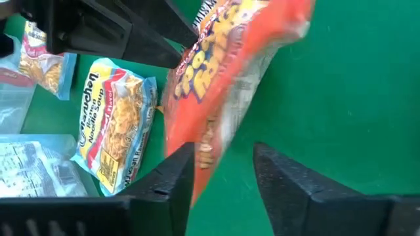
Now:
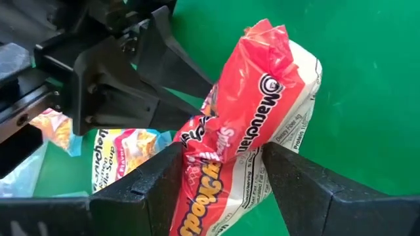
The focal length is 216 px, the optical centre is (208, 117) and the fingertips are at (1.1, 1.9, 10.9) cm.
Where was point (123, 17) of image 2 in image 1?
out of view
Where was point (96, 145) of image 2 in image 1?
[86, 88]
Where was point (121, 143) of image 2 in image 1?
[110, 86]
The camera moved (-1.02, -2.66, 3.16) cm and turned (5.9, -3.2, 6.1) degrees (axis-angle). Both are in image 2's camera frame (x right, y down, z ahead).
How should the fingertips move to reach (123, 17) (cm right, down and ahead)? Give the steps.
Same point in image 1: out of view, so can't triangulate
Estimated depth: about 15.5 cm
Right of the camera: about -6.2 cm
Down from the camera: about -7.3 cm
From the fingertips = (right, down, depth) - fingertips = (-6.2, -7.3, 15.5) - (1.1, 1.9, 10.9) = (-7.3, -9.2, 4.6) cm
Is that point where the fingertips would close? no
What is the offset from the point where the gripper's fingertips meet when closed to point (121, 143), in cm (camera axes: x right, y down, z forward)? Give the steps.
Same point in image 1: (110, 86)
Lens distortion: small
Corrected for the turn = (110, 86) rotated by (-5.9, 3.2, -6.1) degrees = (123, 118)
Disparity in y = 118 - 143 = -25 px
Pixels from centre = 118 - 117 = 1 px
Depth = (focal length * move down - pixels from centre * move ahead) / disparity = (216 * (-2.66) - 1 * 3.16) / (-25) = (-574.56 - 3.16) / (-25) = -577.72 / (-25) = 23.1 cm
Right of the camera = (x - centre x) * depth / focal length = (121 - 208) * 23.1 / 216 = -9.3 cm
Down from the camera = (y - centre y) * depth / focal length = (143 - 117) * 23.1 / 216 = 2.8 cm
From the fingertips = (right, down, depth) - fingertips = (-9.3, 2.8, 23.1) - (1.1, 1.9, 10.9) = (-10.4, 0.9, 12.2) cm
Is that point where the fingertips would close? no
